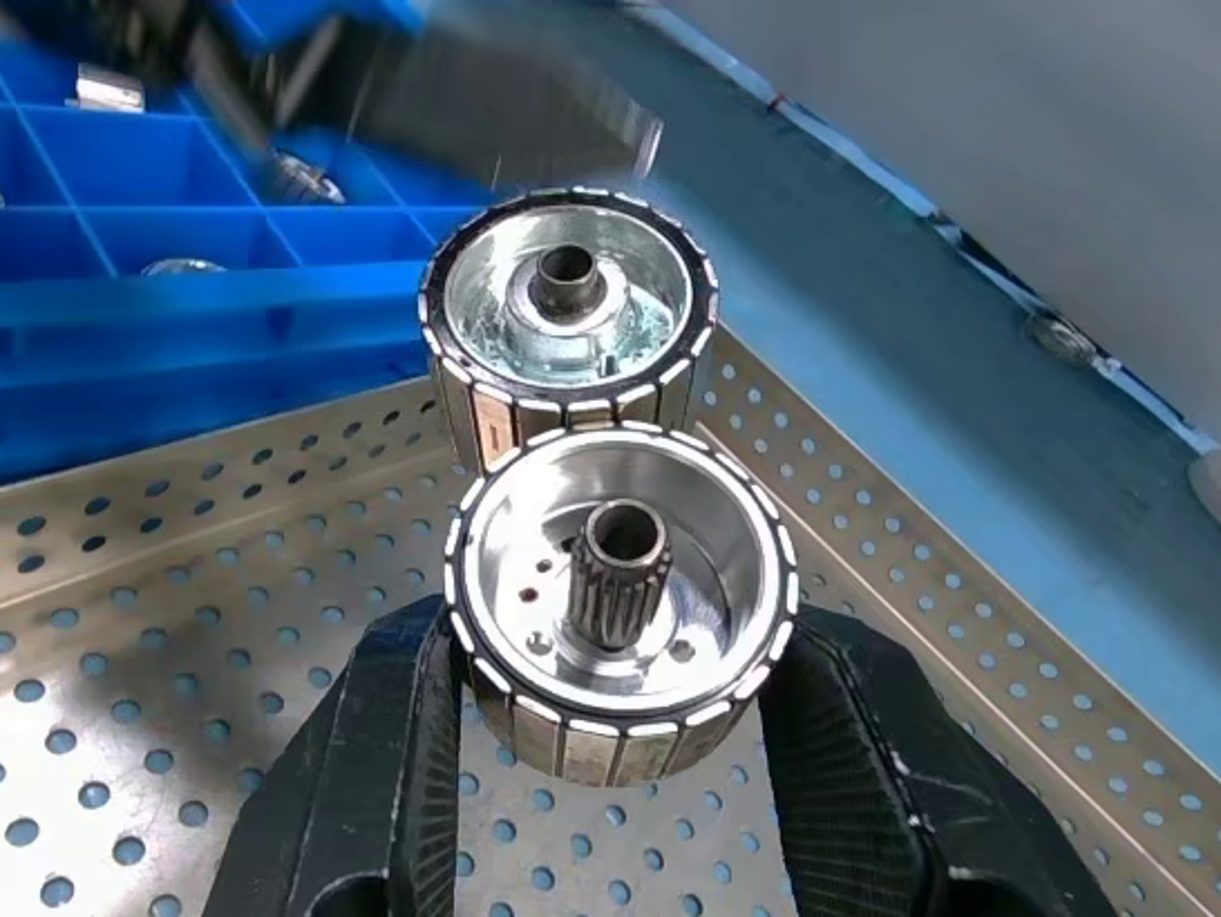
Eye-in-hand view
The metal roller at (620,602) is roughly 3 cm across.
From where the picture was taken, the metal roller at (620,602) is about 8 cm away.
